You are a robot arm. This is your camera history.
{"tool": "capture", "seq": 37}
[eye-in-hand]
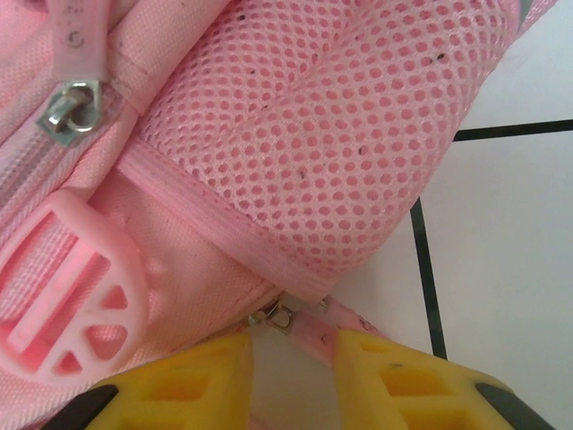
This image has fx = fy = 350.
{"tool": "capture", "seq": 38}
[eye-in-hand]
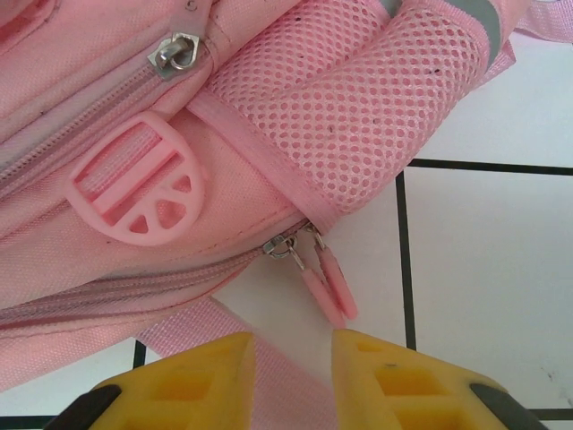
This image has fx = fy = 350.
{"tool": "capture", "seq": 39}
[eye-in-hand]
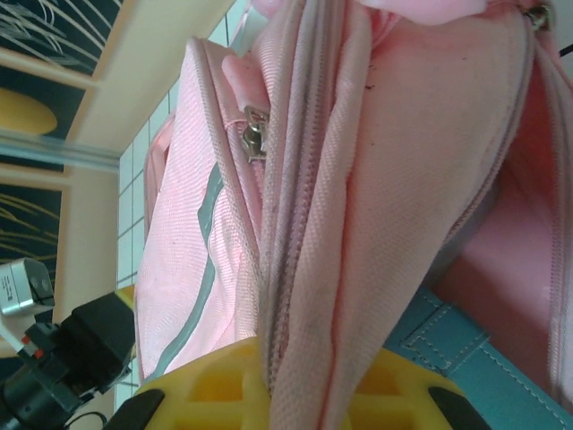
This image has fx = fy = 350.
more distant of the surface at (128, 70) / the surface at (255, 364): surface at (128, 70)
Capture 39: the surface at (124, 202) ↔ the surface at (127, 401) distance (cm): 80.0
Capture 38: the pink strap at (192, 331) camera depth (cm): 12.6
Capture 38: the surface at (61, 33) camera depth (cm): 9.1
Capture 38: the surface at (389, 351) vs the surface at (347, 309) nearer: surface at (389, 351)
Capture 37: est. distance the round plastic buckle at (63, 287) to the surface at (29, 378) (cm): 1.8
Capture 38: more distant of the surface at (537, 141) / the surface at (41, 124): surface at (537, 141)
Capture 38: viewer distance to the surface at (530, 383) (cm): 13.3
